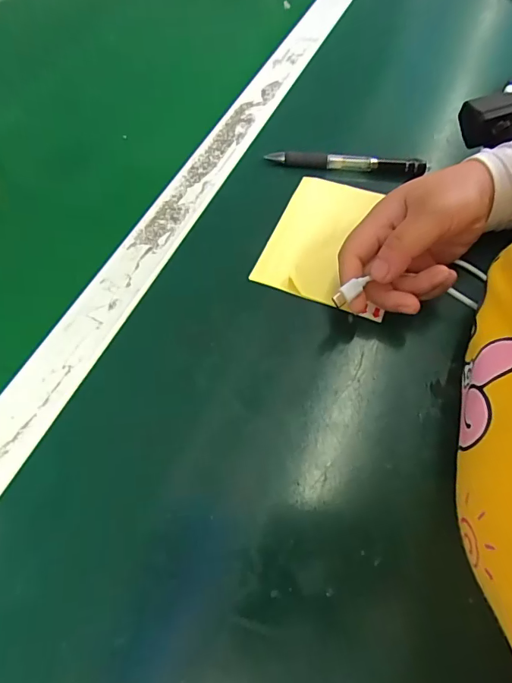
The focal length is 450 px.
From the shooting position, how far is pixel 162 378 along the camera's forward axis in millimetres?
305

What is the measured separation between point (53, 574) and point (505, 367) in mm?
262

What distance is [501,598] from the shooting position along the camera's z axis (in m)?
0.175

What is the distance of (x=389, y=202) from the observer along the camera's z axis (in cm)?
29.5

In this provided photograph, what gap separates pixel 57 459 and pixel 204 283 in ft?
0.482

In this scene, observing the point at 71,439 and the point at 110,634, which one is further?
the point at 71,439

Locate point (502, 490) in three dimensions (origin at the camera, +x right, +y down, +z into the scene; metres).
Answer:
(0.105, 0.063, 0.193)

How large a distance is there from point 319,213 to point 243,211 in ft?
0.204

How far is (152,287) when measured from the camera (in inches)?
12.83

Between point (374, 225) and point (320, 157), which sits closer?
point (374, 225)

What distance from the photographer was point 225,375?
0.311 meters

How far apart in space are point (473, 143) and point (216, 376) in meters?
0.263

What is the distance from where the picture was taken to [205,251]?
0.336 meters

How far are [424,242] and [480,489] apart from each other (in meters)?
0.146

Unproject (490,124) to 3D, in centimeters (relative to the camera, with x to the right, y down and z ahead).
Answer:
(16.9, -15.7, 31.8)

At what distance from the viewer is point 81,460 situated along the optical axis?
0.279 m

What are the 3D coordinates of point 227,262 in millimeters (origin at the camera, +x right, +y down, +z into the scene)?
(-21, -59, 335)

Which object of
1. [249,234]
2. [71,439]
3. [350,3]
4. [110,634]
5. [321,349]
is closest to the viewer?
[110,634]

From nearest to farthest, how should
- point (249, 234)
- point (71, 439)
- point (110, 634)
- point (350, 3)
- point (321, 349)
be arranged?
1. point (110, 634)
2. point (71, 439)
3. point (321, 349)
4. point (249, 234)
5. point (350, 3)

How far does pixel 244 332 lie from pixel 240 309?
0.017m

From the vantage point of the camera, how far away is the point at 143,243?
0.351m

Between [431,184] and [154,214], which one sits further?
[154,214]

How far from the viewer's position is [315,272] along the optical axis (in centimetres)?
33.0
